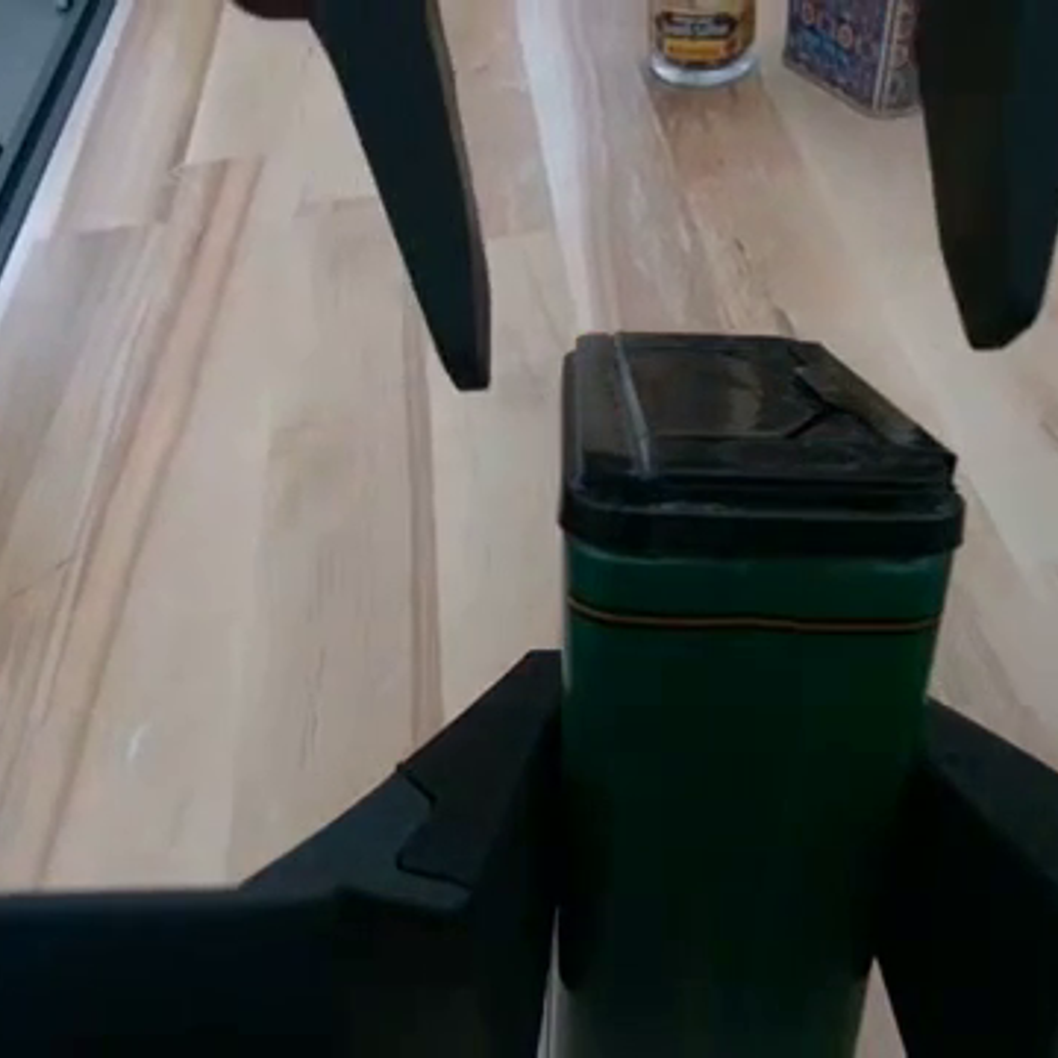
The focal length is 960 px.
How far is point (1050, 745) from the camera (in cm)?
19.1
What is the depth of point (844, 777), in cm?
7.6
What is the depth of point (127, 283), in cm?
30.6
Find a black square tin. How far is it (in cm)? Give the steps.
Position in the image: (759, 636)
Edge pixels: (562, 695), (924, 695)
Size in pixels = 924 - 562 = 362 px
Physical size ~ 2.9 cm
Distance from the camera = focal length * physical size / size in pixels = 960 * 2.9 / 362 = 7.7 cm
